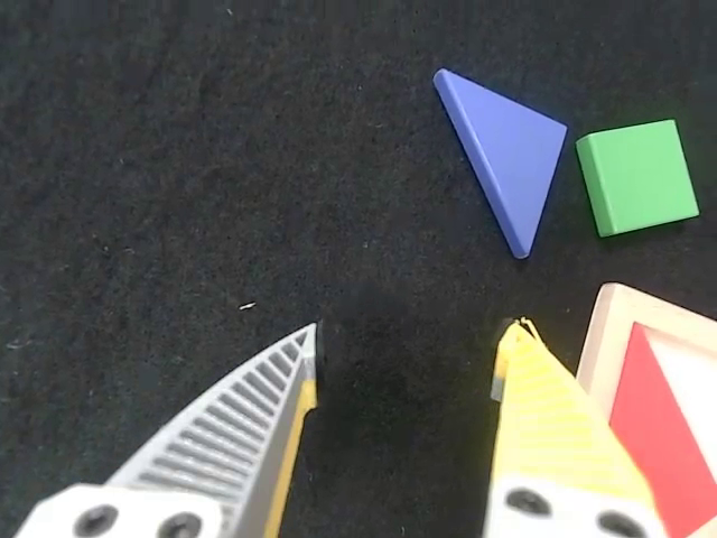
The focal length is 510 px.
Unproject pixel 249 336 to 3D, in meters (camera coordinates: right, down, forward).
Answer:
(-0.028, 0.022, 0.149)

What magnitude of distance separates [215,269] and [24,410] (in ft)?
0.204

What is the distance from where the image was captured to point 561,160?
0.176m

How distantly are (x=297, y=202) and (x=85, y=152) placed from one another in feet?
0.203

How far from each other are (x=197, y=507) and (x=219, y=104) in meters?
0.119

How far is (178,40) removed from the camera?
156 mm

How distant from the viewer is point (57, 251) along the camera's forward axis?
142mm

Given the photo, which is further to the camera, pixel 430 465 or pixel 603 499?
pixel 430 465

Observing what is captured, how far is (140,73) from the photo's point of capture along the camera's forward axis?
15.2 centimetres

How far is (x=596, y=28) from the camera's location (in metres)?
0.185

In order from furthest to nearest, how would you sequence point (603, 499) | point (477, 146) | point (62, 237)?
point (477, 146), point (62, 237), point (603, 499)

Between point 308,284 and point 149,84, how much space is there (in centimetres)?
7.6

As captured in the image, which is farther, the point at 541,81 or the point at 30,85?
the point at 541,81

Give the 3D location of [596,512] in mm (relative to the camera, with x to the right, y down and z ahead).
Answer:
(36, 36, 74)

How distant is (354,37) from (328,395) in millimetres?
114

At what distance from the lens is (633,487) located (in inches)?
3.23

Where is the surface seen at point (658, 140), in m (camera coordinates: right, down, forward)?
(0.106, -0.042, 0.174)

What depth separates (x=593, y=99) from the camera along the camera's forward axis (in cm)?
18.1

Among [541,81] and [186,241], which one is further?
[541,81]

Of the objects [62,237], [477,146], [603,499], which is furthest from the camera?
[477,146]

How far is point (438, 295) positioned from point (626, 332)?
6.6 cm

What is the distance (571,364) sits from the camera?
170 millimetres

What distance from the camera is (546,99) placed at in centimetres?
17.8
